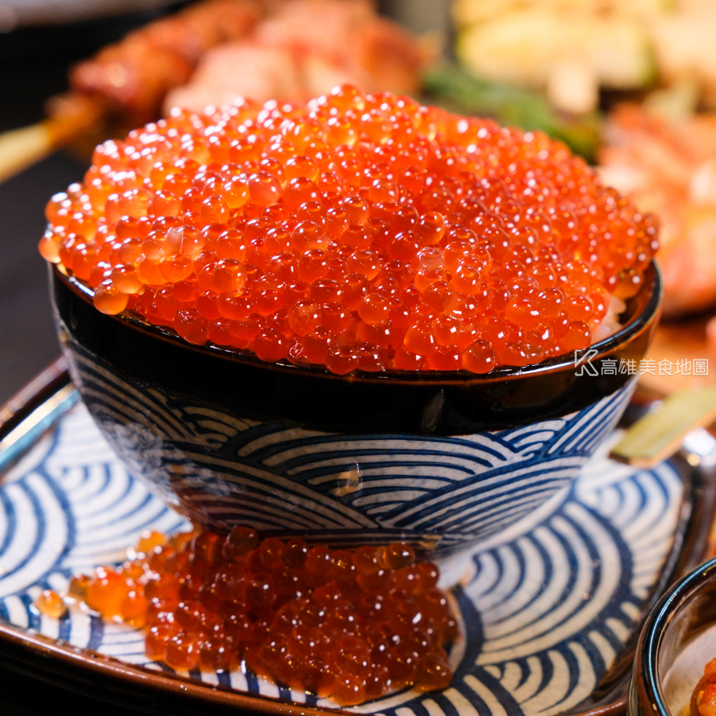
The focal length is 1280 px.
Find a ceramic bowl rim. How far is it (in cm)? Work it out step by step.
Pixel: (400, 379)
Edges: (52, 269), (653, 321)
Size in pixels = √((653 - 52)² + (321 - 269)²) = 603 px
Actual size ≈ 11.0 cm
Depth = focal length · actual size / size in pixels = 1280 · 11.0 / 603 = 23.3 cm
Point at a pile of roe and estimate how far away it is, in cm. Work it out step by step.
Pixel: (355, 234)
Edges: (49, 215), (651, 258)
Size in pixels = √((651 - 49)² + (258 - 215)²) = 604 px
Actual size ≈ 11.4 cm
Depth = focal length · actual size / size in pixels = 1280 · 11.4 / 604 = 24.2 cm
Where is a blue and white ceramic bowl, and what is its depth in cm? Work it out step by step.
Pixel: (344, 432)
Edges: (86, 403), (597, 446)
Size in pixels = √((597 - 86)² + (446 - 403)²) = 513 px
Actual size ≈ 9.7 cm
Depth = focal length · actual size / size in pixels = 1280 · 9.7 / 513 = 24.2 cm
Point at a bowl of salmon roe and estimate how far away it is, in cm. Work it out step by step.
Pixel: (350, 315)
Edges: (54, 291), (646, 339)
Size in pixels = √((646 - 54)² + (339 - 291)²) = 594 px
Actual size ≈ 11.2 cm
Depth = focal length · actual size / size in pixels = 1280 · 11.2 / 594 = 24.1 cm
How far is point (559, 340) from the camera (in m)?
0.24
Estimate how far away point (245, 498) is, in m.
0.25
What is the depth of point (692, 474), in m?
0.32
